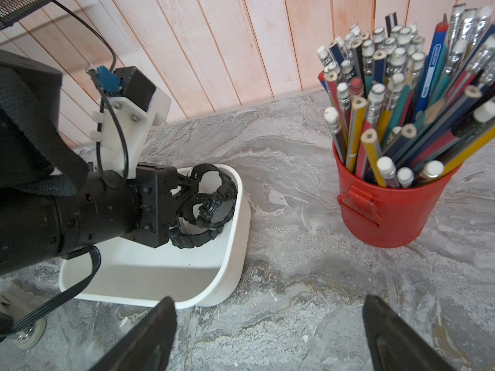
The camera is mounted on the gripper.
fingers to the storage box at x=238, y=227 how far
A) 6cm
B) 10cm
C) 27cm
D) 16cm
D
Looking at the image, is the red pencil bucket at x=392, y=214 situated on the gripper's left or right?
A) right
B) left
A
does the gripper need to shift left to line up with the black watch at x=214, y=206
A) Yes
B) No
A
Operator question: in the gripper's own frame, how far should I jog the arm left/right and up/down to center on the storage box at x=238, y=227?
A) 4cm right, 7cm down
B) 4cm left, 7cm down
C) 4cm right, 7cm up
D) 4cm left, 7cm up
B
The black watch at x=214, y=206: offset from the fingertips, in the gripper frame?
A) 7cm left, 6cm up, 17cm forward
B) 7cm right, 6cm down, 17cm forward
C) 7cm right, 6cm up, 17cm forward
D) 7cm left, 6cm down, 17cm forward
D
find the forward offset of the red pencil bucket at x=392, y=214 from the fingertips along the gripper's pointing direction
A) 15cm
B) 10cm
B
